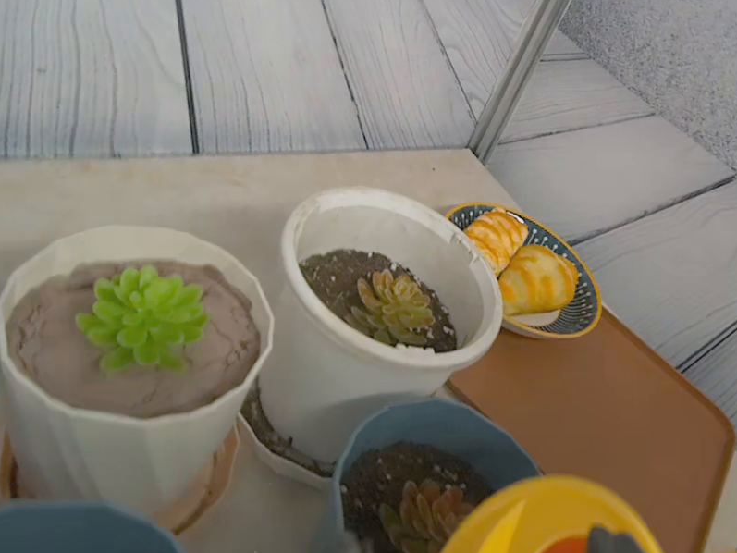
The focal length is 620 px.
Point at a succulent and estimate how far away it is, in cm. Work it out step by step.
Pixel: (146, 316)
Endpoints: (140, 268), (142, 365)
Span in pixels = √((142 − 140)² + (365 − 268)²) = 97 px
Actual span ≈ 5.2 cm
Depth = focal length × actual span ÷ span in pixels = 620 × 5.2 ÷ 97 = 33.2 cm
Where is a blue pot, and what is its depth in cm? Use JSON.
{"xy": [29, 547], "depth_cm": 25.9}
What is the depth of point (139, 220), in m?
0.56
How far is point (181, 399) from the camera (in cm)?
32.9
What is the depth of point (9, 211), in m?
0.50
